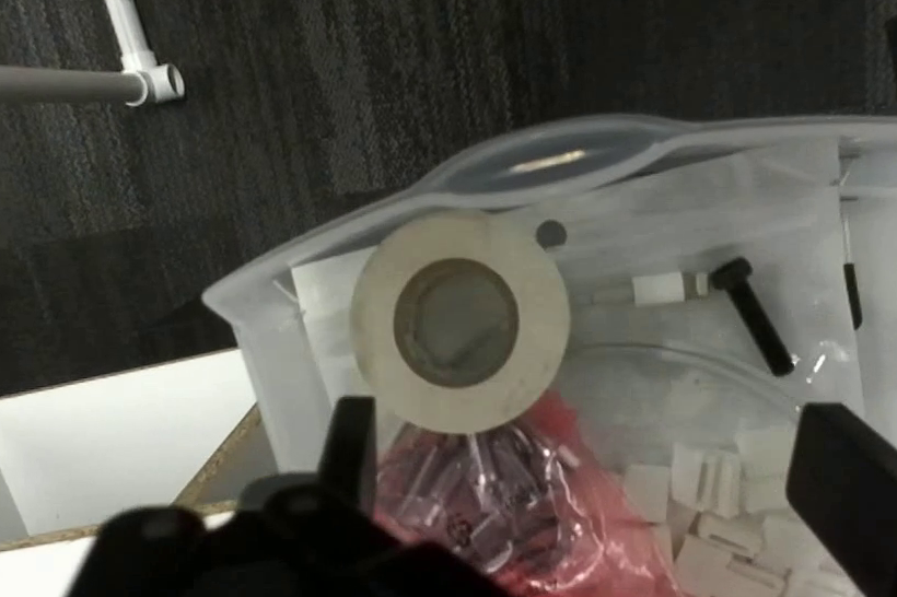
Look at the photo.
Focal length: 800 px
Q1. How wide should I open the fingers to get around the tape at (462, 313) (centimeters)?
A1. Approx. 5.3 cm

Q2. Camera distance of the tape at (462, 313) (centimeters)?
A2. Approx. 20.2 cm

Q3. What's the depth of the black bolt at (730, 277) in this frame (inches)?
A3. Approx. 7.9 in

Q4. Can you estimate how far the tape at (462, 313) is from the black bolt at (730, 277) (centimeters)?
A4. Approx. 6.8 cm

